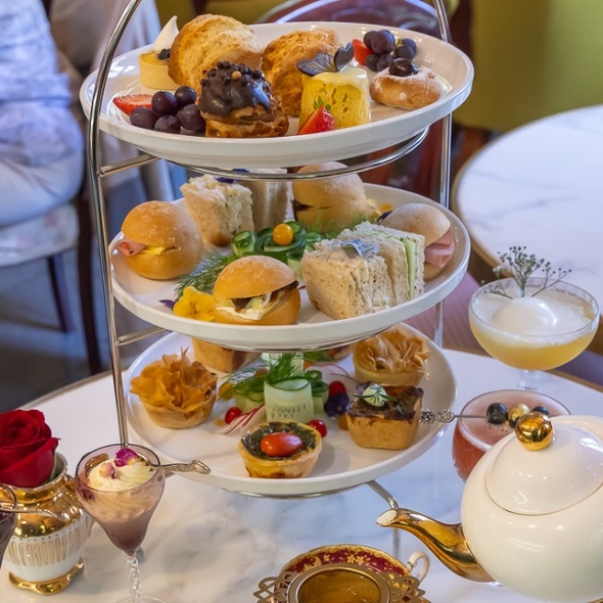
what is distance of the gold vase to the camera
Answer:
1052mm.
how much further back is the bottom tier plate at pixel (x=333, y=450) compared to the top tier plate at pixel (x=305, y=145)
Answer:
161mm.
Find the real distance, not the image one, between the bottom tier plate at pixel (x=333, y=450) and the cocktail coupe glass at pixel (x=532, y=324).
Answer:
207mm.
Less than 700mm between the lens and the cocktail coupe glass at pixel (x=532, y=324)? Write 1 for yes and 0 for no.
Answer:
0
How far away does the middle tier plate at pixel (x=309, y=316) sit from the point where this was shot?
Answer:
1100mm.
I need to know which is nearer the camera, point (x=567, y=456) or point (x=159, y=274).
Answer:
Point (x=567, y=456).
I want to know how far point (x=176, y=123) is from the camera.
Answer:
1017mm.
